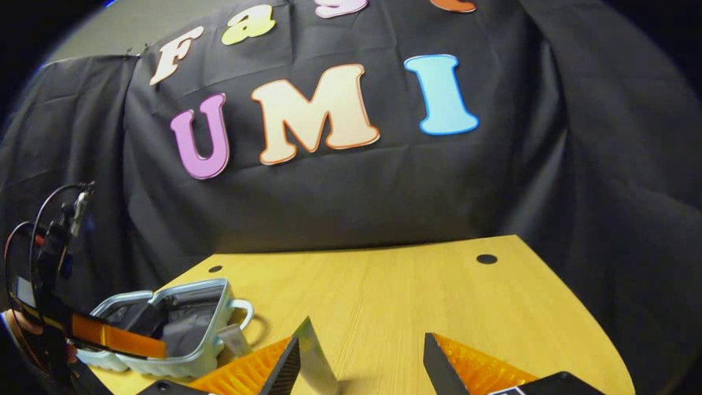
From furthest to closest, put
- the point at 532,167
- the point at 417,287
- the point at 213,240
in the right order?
the point at 213,240 → the point at 532,167 → the point at 417,287

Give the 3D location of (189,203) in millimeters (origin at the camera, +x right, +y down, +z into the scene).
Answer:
(-636, 4, 844)

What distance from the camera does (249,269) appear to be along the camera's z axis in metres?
0.737

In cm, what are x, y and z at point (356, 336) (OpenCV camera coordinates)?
(0.8, 27.7, 38.0)

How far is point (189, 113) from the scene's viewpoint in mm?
761

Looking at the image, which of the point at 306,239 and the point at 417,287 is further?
the point at 306,239

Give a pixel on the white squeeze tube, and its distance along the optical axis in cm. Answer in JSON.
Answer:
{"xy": [316, 360], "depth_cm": 21.5}

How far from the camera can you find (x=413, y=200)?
71.1 cm

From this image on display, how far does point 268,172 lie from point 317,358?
2.160 ft

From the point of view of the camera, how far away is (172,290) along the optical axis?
503 millimetres

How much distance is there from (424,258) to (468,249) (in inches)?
5.54

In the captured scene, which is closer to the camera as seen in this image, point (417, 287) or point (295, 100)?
point (417, 287)

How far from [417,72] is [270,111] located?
465 mm

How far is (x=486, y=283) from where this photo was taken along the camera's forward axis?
0.460 metres

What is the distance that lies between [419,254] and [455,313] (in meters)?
0.292

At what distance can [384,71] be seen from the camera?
2.165 ft

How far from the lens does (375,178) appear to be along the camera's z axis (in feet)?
2.347

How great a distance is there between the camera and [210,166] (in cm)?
78.5
